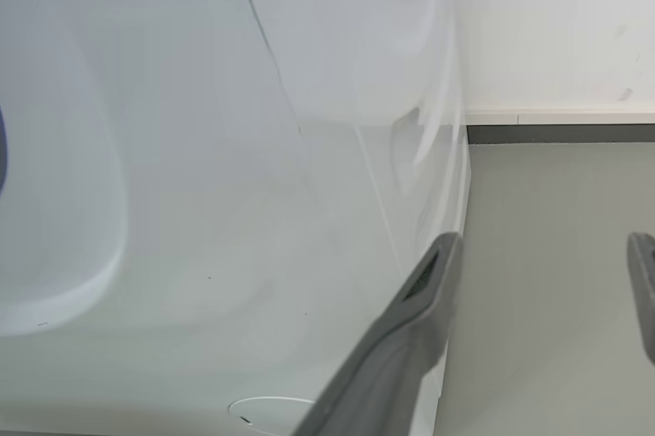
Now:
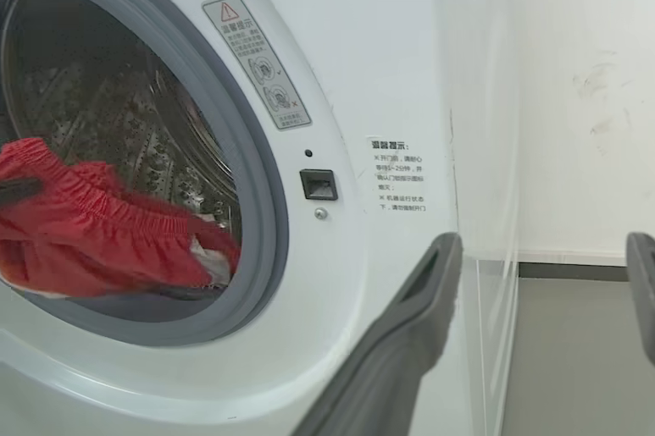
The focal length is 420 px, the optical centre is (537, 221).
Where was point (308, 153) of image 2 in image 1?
out of view
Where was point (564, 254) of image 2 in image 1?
[522, 113]
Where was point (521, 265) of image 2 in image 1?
[471, 129]
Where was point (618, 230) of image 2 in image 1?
[585, 86]
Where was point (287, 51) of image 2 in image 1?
out of view
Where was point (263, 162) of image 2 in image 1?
out of view
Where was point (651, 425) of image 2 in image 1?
[622, 295]
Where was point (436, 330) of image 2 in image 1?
on the gripper
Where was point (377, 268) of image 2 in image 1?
[119, 70]
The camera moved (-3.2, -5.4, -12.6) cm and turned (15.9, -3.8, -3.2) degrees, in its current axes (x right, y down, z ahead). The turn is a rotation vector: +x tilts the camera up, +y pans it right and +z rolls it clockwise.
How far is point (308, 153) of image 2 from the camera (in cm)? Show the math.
Match in image 1: out of view, so can't triangulate
Estimated depth ≈ 28.3 cm
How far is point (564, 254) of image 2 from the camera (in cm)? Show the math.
Match in image 1: (522, 113)
Lens distortion: small
With the camera's turn undone = (522, 113) rotated by (-15.9, 3.8, 3.2) degrees = (553, 232)
Parallax in y = 232 - 254 = -22 px
Pixels from centre = 232 - 221 = 11 px
Depth = (focal length × move down - pixels from centre × move ahead) / parallax = (420 × (-5.4) - 11 × (-12.6)) / (-22) = (-2268 - (-138.6)) / (-22) = -2129.4 / (-22) = 96.8 cm
